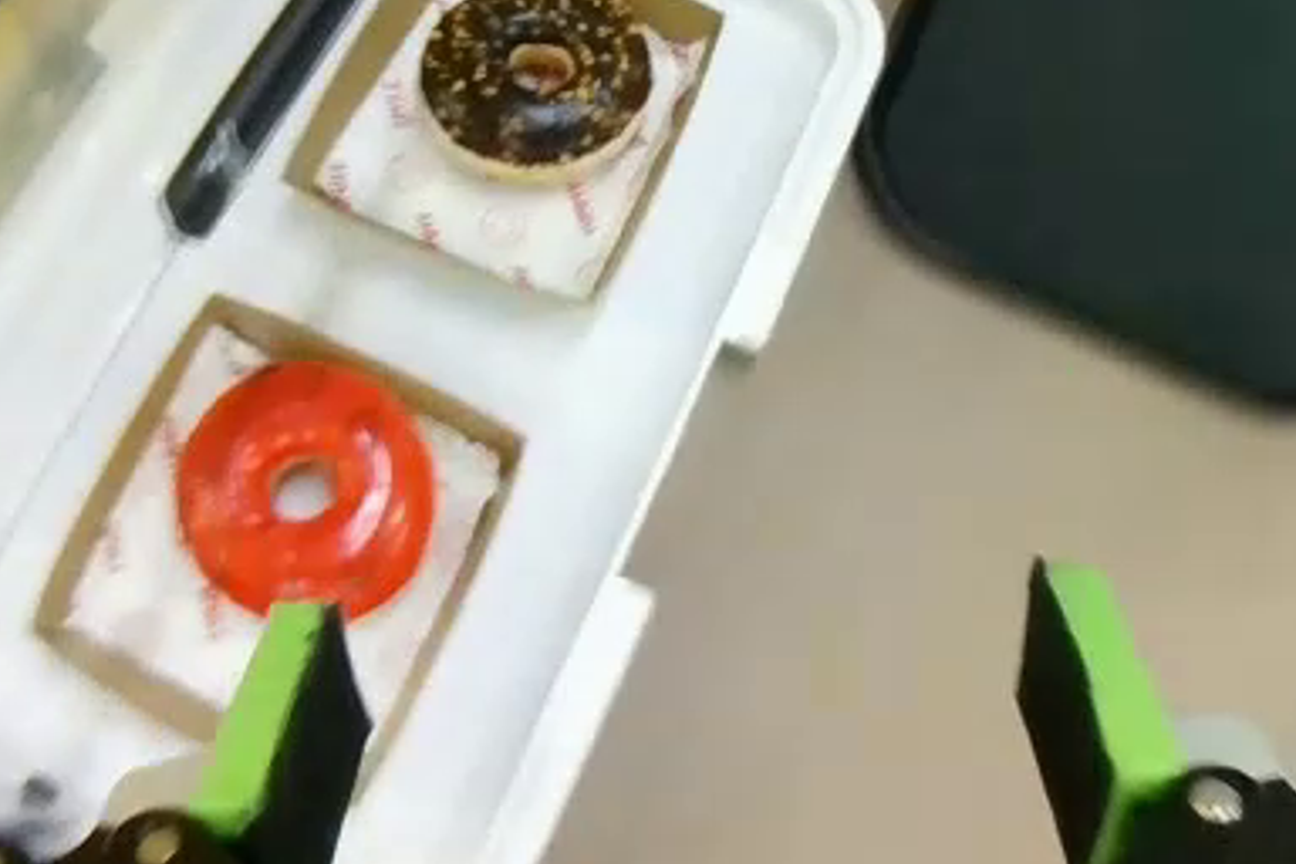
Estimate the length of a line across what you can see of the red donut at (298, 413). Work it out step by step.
Actual size ≈ 8.9 cm
Edge pixels: (177, 489), (433, 489)
Size in pixels = 433 - 177 = 256 px
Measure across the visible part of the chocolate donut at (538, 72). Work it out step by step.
Actual size ≈ 8.9 cm
Edge pixels: (423, 77), (649, 77)
Size in pixels = 649 - 423 = 226 px
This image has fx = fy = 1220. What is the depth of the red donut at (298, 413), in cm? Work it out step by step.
Distance = focal length × actual size / size in pixels = 1220 × 8.9 / 256 = 42.4 cm
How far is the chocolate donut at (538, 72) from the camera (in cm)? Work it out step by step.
Distance = focal length × actual size / size in pixels = 1220 × 8.9 / 226 = 48.0 cm
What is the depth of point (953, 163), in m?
0.509
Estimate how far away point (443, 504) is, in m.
0.428
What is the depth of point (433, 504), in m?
0.414
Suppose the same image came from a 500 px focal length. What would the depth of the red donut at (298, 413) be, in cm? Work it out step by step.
Distance = focal length × actual size / size in pixels = 500 × 8.9 / 256 = 17.4 cm
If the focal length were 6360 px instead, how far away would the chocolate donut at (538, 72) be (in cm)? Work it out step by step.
Distance = focal length × actual size / size in pixels = 6360 × 8.9 / 226 = 250.5 cm
